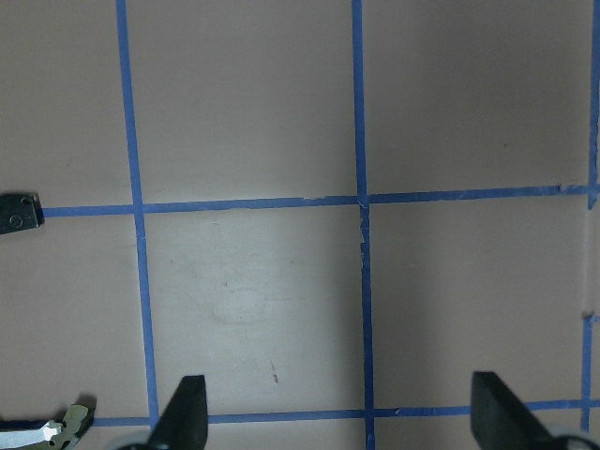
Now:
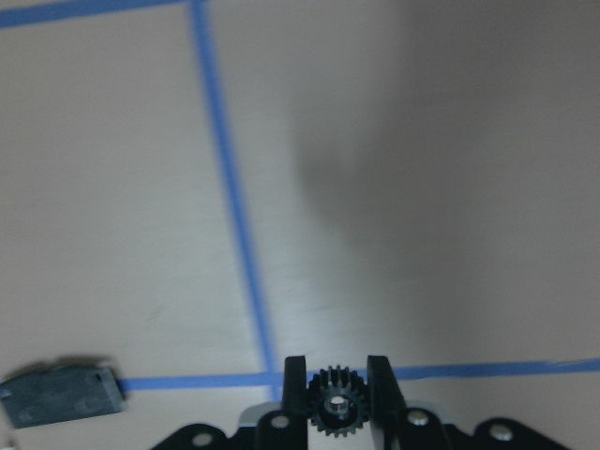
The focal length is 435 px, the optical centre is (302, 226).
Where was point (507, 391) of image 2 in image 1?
[280, 218]
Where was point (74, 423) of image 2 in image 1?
[6, 241]
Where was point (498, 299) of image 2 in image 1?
[270, 157]
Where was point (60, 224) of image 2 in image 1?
[18, 101]
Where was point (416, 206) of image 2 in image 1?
[223, 99]
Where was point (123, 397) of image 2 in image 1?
[42, 221]
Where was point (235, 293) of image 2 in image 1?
[119, 149]
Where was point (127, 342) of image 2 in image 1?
[49, 181]
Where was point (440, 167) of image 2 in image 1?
[235, 77]
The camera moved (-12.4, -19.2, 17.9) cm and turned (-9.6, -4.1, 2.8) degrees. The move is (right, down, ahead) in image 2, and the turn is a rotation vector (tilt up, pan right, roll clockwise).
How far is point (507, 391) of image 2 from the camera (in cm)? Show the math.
In image 1: (280, 218)
Lens distortion: small
Without the rotation = (280, 218) rotated by (9.6, 4.1, -2.8) degrees = (309, 145)
Shift in y = 145 − 391 = -246 px
Pixels from centre = 145 − 226 = -81 px
Depth = (focal length × move down − pixels from centre × move ahead) / shift = (435 × (-19.2) − (-81) × 17.9) / (-246) = (-8352 − (-1449.9)) / (-246) = -6902.1 / (-246) = 28.1 cm
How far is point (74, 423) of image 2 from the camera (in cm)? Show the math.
In image 1: (6, 241)
Lens distortion: small
Without the rotation = (6, 241) rotated by (9.6, 4.1, -2.8) degrees = (47, 182)
Shift in y = 182 − 423 = -241 px
Pixels from centre = 182 − 226 = -44 px
Depth = (focal length × move down − pixels from centre × move ahead) / shift = (435 × (-19.2) − (-44) × 17.9) / (-241) = (-8352 − (-787.6)) / (-241) = -7564.4 / (-241) = 31.4 cm
